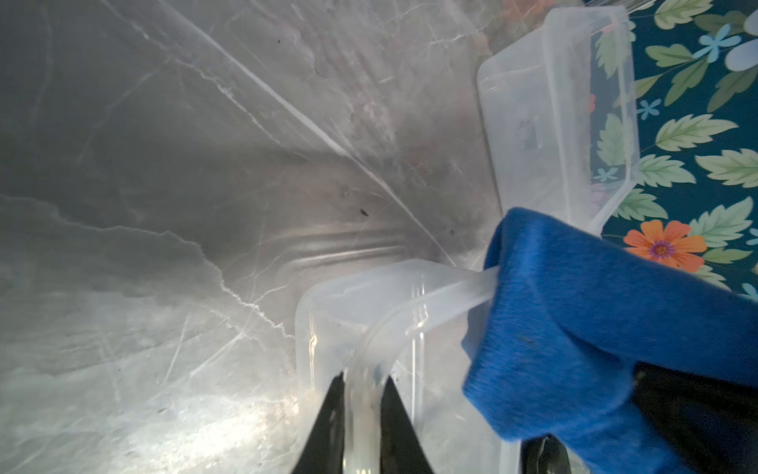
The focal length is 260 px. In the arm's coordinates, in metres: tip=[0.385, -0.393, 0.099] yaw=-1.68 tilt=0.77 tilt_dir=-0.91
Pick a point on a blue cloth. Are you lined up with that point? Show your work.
Blue cloth: pixel (590, 310)
Spot straight below the gripper: (294, 333)
Error right in the image ≈ 0.077 m
Error up in the image ≈ 0.025 m
Image right, in the arm's axes = (cos(yaw), sin(yaw)) = (cos(-1.68), sin(-1.68)) = (-0.109, -0.994)
Image up, in the arm's axes = (-sin(yaw), cos(yaw)) = (0.994, -0.109)
Move = error right · image right + error up · image up = 0.077 · (-0.109, -0.994) + 0.025 · (0.994, -0.109) = (0.016, -0.079) m
Goal = tip + move = (0.385, -0.393) + (0.016, -0.079) = (0.401, -0.472) m
Distance to move = √(0.016² + (-0.079)²) = 0.081 m
Lined up (within 0.02 m)? 0.081 ≥ 0.02, so no
